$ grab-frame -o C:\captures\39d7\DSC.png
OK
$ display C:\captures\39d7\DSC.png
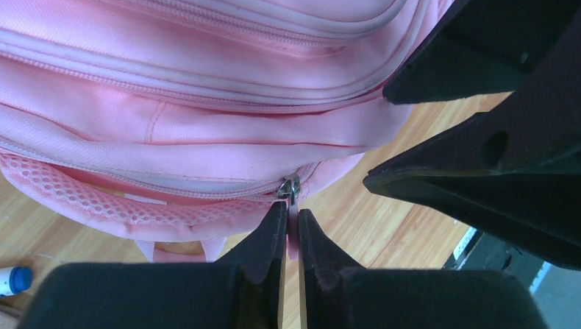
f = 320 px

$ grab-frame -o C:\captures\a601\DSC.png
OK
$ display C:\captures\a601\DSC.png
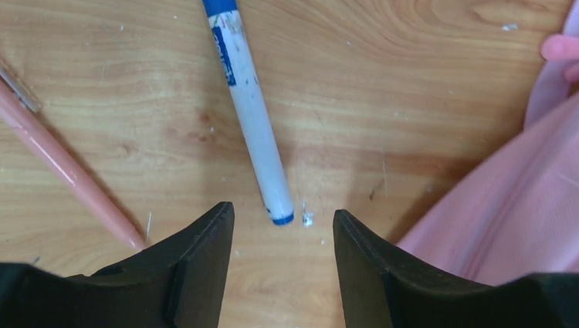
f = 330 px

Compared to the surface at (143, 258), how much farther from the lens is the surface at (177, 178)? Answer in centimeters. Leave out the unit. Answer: 9.9
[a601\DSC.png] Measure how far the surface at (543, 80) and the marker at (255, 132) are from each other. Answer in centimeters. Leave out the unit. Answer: 18.0
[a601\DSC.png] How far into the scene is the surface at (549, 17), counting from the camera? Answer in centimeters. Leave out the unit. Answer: 19.5
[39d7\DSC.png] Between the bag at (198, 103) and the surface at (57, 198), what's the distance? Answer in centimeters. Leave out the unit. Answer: 6.5
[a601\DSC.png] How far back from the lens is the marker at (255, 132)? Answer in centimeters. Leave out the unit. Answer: 17.1
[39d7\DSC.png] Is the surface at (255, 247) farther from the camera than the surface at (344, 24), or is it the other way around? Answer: surface at (344, 24)
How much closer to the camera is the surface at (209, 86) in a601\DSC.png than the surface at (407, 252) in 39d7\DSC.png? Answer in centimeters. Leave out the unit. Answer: 10.9
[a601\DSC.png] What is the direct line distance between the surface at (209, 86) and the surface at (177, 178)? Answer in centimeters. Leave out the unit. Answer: 5.3
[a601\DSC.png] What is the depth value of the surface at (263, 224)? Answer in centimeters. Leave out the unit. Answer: 20.0
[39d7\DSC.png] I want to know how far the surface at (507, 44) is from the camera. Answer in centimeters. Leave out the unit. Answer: 11.5
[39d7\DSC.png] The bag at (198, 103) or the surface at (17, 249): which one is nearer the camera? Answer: bag at (198, 103)
